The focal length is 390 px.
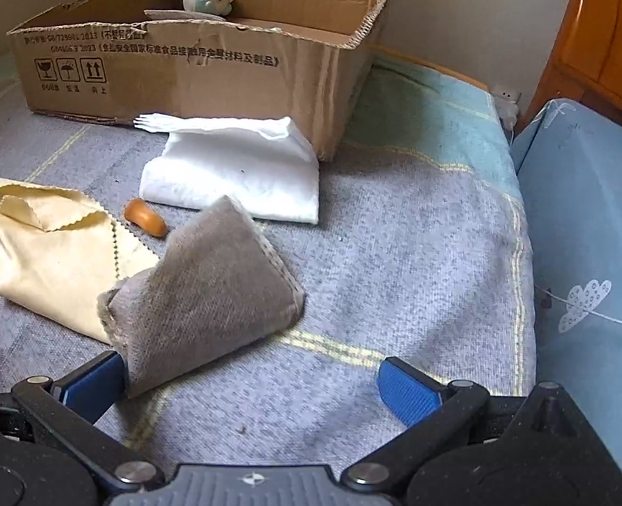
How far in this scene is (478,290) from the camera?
0.19 m

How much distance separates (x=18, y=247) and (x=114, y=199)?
0.208 ft

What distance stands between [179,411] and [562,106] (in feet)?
3.24

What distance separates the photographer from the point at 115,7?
0.977 ft

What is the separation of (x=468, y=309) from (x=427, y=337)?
1.17 inches

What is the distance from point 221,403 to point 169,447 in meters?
0.03

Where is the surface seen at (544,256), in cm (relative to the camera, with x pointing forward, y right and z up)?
(69.4, 47.3, -0.2)

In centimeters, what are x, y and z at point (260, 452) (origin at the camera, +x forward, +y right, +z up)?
(12.7, -1.6, -7.0)

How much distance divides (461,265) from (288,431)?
0.12 metres

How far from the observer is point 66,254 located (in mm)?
164

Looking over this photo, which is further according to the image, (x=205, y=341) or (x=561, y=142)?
(x=561, y=142)

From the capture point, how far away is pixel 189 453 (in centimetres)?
12.3

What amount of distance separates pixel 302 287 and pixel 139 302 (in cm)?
7.5

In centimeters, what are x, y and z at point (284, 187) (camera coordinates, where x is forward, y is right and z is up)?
(21.2, -1.4, 3.5)

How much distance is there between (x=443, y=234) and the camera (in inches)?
8.32

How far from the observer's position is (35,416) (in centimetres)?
6.2

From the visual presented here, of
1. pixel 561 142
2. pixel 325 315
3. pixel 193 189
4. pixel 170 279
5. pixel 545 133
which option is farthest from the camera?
pixel 545 133

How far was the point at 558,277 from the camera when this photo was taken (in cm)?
62.5

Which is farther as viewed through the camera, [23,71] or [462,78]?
[462,78]

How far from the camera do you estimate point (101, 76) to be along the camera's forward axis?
214 millimetres

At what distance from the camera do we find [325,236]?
20.2 cm

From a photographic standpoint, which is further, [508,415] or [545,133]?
[545,133]

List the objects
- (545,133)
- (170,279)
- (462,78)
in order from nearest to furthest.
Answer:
(170,279) < (462,78) < (545,133)
